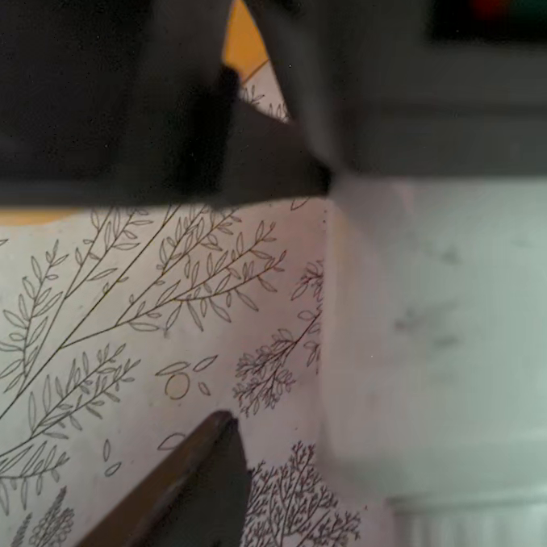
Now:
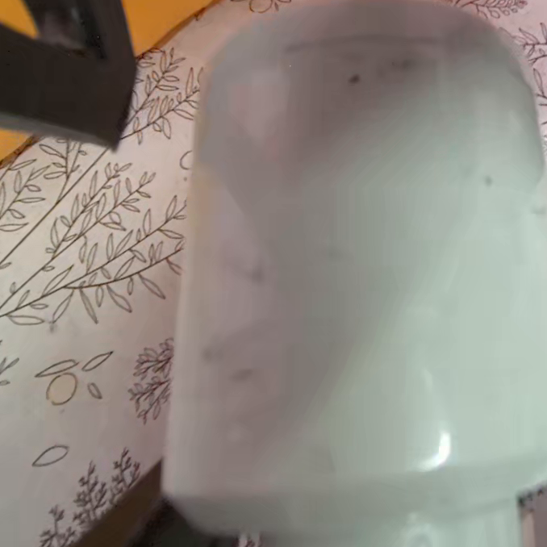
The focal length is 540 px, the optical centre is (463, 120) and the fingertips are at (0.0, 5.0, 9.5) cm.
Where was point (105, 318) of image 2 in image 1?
[209, 326]
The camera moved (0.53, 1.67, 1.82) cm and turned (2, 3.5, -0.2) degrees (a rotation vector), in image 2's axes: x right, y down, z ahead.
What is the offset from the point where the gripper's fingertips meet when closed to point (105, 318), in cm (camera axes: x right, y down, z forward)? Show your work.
In image 1: (209, 326)
Lens distortion: small
Corrected for the turn = (209, 326) rotated by (-2, -3.5, 0.2) degrees = (163, 354)
Parallax in x = 163 - 105 = 58 px
Pixels from centre = 163 - 463 = -300 px
Depth = (focal length * move right - pixels from centre * move ahead) / parallax = (540 * 0.53 - (-300) * 1.82) / 58 = (286.2 - (-546)) / 58 = 832.2 / 58 = 14.3 cm
Right of the camera ≈ -9.5 cm
Down from the camera ≈ 4.9 cm
Offset = (right, down, depth) - fingertips = (-9.5, 4.9, 14.3) - (0.0, 5.0, 9.5) = (-9.5, -0.1, 4.8) cm
Would closing now pinch that exact spot? no
